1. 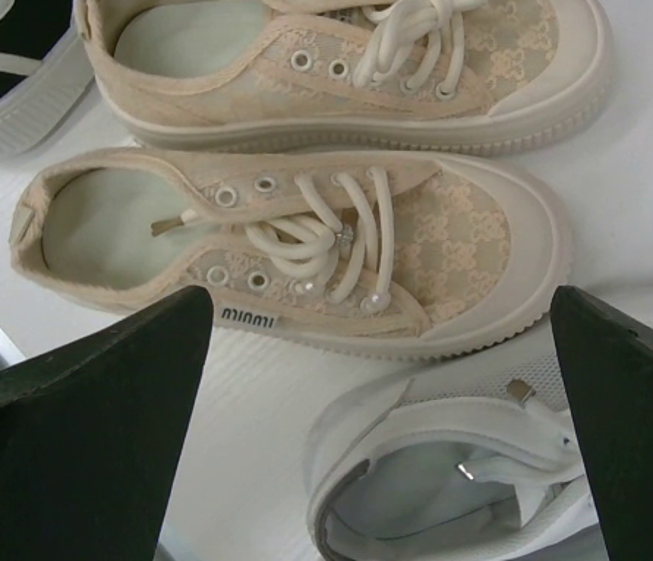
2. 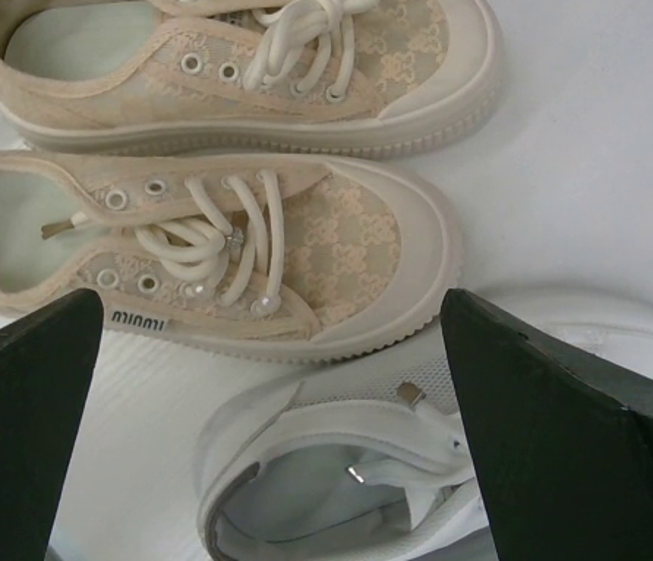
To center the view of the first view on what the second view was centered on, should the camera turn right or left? Right
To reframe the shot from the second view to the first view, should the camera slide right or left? Left
